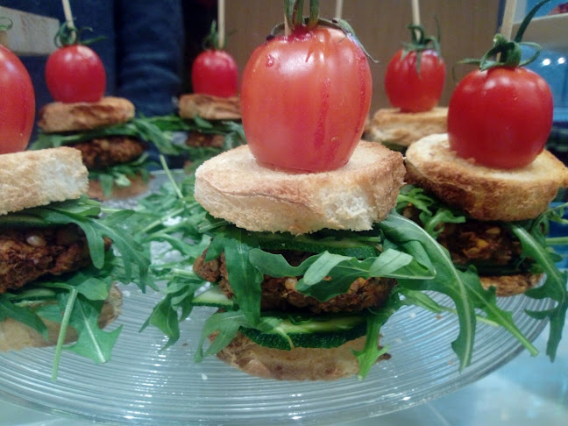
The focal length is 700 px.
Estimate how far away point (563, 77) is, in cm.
23.2
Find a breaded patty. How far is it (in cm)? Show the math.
Pixel: (295, 299)
Endpoints: (195, 273), (385, 299)
Size in pixels = sqrt((385 - 195)^2 + (299 - 273)^2) = 192 px
True size: about 4.6 cm
Distance from the camera = focal length * true size / size in pixels = 700 * 4.6 / 192 = 16.8 cm
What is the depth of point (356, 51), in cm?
16.7
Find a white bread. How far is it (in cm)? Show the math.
Pixel: (301, 192)
Endpoints: (195, 194), (401, 185)
Size in pixels = sqrt((401 - 195)^2 + (194 - 185)^2) = 206 px
True size: about 4.8 cm
Distance from the camera = focal length * true size / size in pixels = 700 * 4.8 / 206 = 16.3 cm
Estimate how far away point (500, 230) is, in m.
0.21
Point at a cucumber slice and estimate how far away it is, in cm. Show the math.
Pixel: (294, 326)
Endpoints: (192, 303), (362, 335)
Size in pixels = sqrt((362 - 192)^2 + (335 - 303)^2) = 173 px
True size: about 4.1 cm
Distance from the camera = focal length * true size / size in pixels = 700 * 4.1 / 173 = 16.6 cm
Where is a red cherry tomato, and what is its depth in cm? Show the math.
Pixel: (306, 99)
Endpoints: (283, 167), (330, 29)
Size in pixels = sqrt((330 - 283)^2 + (167 - 29)^2) = 146 px
True size: about 3.4 cm
Distance from the camera = focal length * true size / size in pixels = 700 * 3.4 / 146 = 16.3 cm
